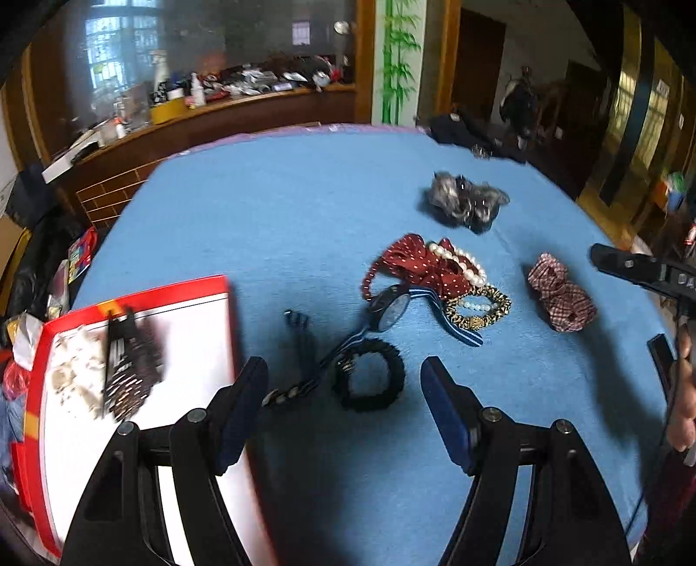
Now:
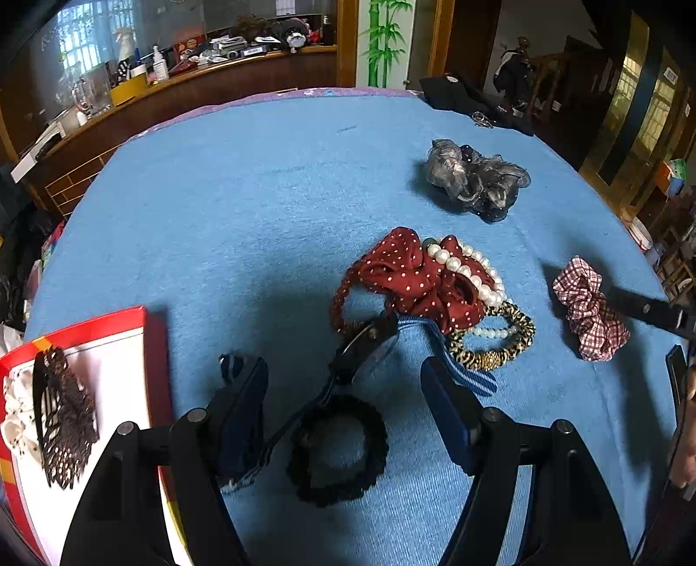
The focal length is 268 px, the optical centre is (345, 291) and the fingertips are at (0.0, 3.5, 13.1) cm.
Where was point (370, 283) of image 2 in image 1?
[390, 263]
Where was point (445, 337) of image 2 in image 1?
[442, 303]
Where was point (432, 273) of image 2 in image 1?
[432, 260]
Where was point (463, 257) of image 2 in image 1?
[454, 252]
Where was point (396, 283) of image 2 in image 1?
[408, 264]
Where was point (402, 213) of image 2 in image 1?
[411, 225]
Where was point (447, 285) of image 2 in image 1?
[442, 268]
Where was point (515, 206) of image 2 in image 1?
[497, 220]
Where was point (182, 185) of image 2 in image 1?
[233, 198]
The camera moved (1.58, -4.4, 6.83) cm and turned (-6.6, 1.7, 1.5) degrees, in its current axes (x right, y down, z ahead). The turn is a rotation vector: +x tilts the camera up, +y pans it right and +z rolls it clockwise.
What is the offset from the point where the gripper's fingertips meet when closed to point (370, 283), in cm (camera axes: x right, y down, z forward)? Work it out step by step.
Same point in image 1: (390, 263)
Lens distortion: small
With the camera's turn undone = (390, 263) rotated by (6.6, -1.7, -1.5) degrees = (381, 230)
Disparity in y = 230 − 283 = -53 px
Pixels from centre = 230 − 291 = -61 px
Depth = (focal length × move down − pixels from centre × move ahead) / disparity = (268 × (-4.4) − (-61) × 6.83) / (-53) = (-1179.2 − (-416.63)) / (-53) = -762.57 / (-53) = 14.4 cm
Right of the camera = (x − centre x) × depth / focal length = (370 − 345) × 14.4 / 268 = 1.3 cm
Down from the camera = (y − centre y) × depth / focal length = (283 − 291) × 14.4 / 268 = -0.4 cm
Offset = (right, down, depth) − fingertips = (1.3, -0.4, 14.4) − (0.0, 3.5, 13.1) = (1.3, -3.9, 1.3) cm
Would the fingertips close on that exact spot? no
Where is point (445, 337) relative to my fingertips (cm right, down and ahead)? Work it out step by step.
Same point in image 1: (442, 303)
Lens distortion: small
With the camera's turn undone = (442, 303) rotated by (6.6, -1.7, -1.5) degrees = (433, 270)
Disparity in y = 270 − 337 = -67 px
Pixels from centre = 270 − 291 = -21 px
Depth = (focal length × move down − pixels from centre × move ahead) / disparity = (268 × (-4.4) − (-21) × 6.83) / (-67) = (-1179.2 − (-143.43)) / (-67) = -1035.77 / (-67) = 15.5 cm
Right of the camera ≈ 6.2 cm
Down from the camera ≈ 2.8 cm
Offset = (right, down, depth) − fingertips = (6.2, 2.8, 15.5) − (0.0, 3.5, 13.1) = (6.2, -0.7, 2.4) cm
Would the fingertips close on that exact spot? no
